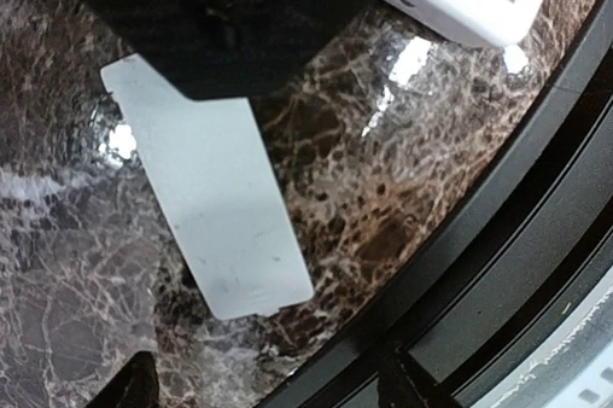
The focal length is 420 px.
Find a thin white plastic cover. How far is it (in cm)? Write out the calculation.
Pixel: (202, 149)
Endpoints: (159, 204), (266, 156)
Span in the image = √((266 - 159)² + (204 - 156)²) = 117 px
Real span ≈ 2.4 cm
Distance = focal length × real span / span in the image = 420 × 2.4 / 117 = 8.6 cm
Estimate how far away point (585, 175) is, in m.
0.079
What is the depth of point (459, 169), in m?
0.081
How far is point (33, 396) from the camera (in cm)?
11.1
